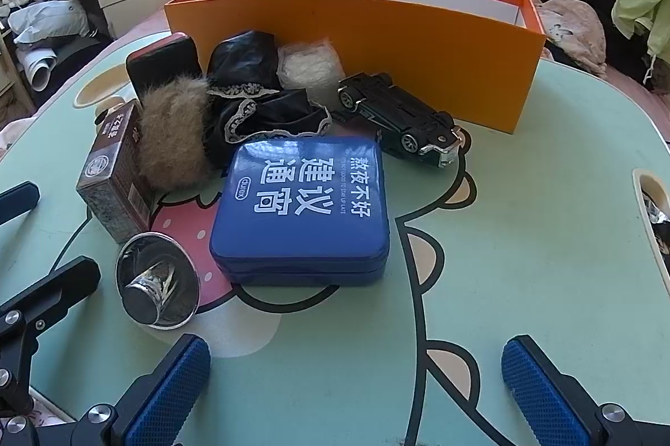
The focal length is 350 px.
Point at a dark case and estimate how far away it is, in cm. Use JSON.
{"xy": [161, 60], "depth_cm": 13.8}
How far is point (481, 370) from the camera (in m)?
0.108
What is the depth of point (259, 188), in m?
0.127
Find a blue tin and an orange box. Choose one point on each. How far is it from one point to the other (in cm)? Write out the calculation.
Blue tin: at (302, 212), depth ≈ 12.0 cm
Orange box: at (356, 26), depth ≈ 15.9 cm
Gap across the image ≈ 10.6 cm
Depth gap = 15.9 - 12.0 = 3.9 cm
Straight-line distance = √(gap across the image² + depth gap²) = √(10.6² + 3.9²) = 11.3 cm
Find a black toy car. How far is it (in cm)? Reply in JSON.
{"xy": [401, 119], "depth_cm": 15.0}
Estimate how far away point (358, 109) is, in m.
0.159
